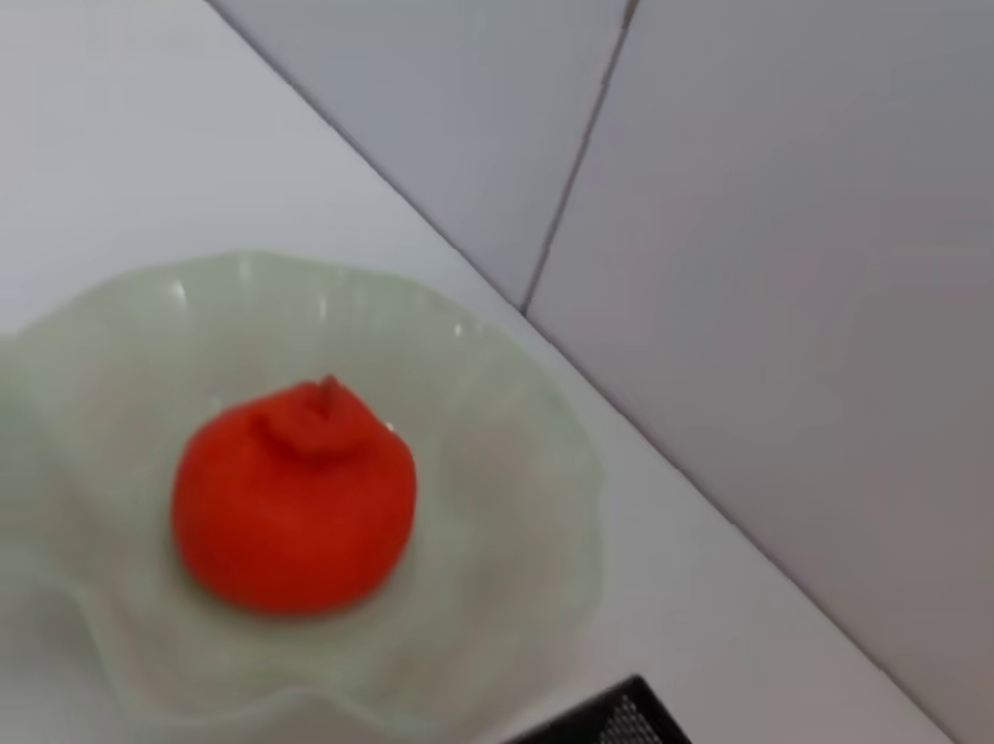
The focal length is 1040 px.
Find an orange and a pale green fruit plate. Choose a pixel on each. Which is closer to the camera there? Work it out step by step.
Orange: pixel (293, 495), depth ≈ 35.2 cm
Pale green fruit plate: pixel (525, 437), depth ≈ 42.4 cm
Comparison: 35.2 < 42.4
Closer: orange
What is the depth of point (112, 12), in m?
0.672
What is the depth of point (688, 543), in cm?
46.3
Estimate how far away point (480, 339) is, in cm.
44.7
